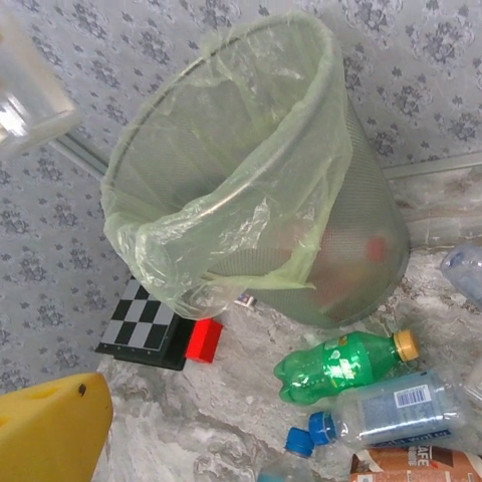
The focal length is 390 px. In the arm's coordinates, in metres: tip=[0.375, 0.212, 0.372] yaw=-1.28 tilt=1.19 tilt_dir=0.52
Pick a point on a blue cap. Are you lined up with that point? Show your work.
Blue cap: pixel (322, 432)
Spot straight below the gripper: right of the picture
Error right in the picture ~ -0.152 m
Error up in the picture ~ 0.071 m
Picture right, in the arm's axes = (cos(yaw), sin(yaw)) = (cos(-1.28), sin(-1.28)) = (0.287, -0.958)
Picture up, in the arm's axes = (-sin(yaw), cos(yaw)) = (0.958, 0.287)
Move = error right * picture right + error up * picture up = -0.152 * (0.287, -0.958) + 0.071 * (0.958, 0.287) = (0.024, 0.166) m
New position = tip + move = (0.375, 0.212) + (0.024, 0.166) = (0.399, 0.378) m
Length of the move = sqrt(0.024**2 + 0.166**2) = 0.168 m
Lined up (within 0.02 m)? 0.168 >= 0.02, so no
